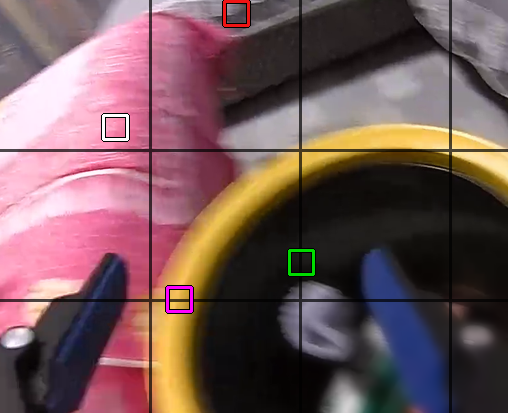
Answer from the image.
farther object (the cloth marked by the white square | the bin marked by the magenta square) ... cloth
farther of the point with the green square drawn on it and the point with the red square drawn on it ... point with the red square drawn on it
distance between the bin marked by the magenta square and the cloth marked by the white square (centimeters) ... 22.4
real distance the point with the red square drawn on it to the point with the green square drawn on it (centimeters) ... 87.3
